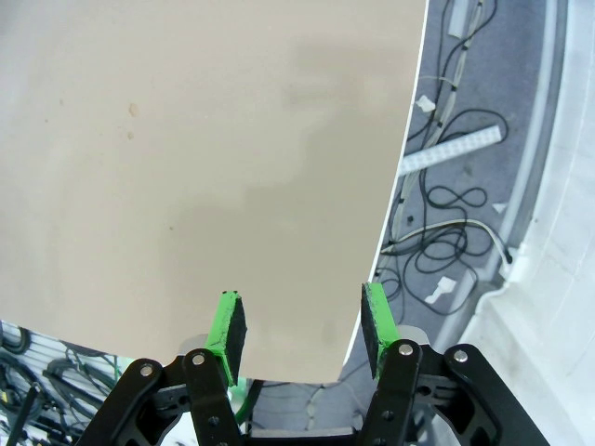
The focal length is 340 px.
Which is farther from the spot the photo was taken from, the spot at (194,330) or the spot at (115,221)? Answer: the spot at (194,330)
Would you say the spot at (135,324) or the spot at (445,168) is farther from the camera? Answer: the spot at (445,168)
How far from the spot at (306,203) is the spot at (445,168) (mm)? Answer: 1030 mm
